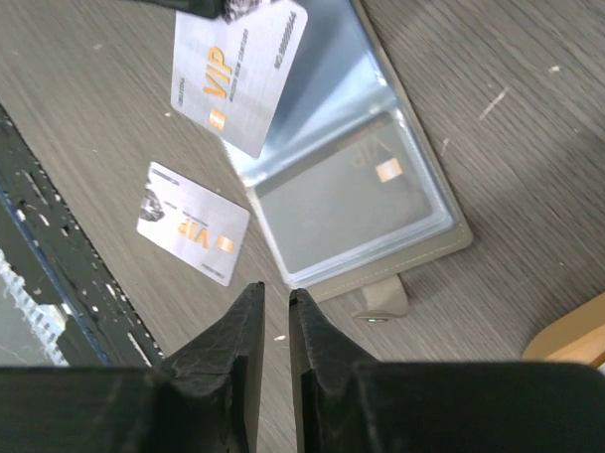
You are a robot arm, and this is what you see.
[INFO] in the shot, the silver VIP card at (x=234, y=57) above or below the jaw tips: above
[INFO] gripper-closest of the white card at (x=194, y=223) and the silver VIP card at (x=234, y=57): silver VIP card
